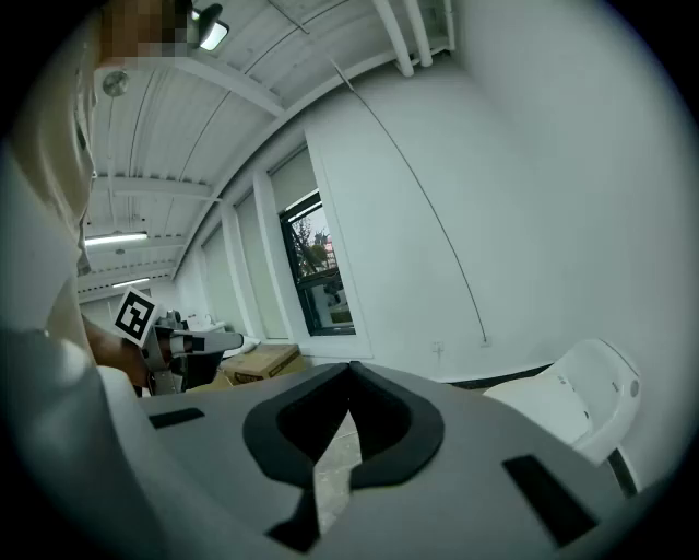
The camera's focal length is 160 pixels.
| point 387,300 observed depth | 114.7 cm |
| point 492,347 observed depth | 86.4 cm |
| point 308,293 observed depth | 179.2 cm |
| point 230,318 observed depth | 239.1 cm |
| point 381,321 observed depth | 118.4 cm |
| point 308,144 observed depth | 124.7 cm |
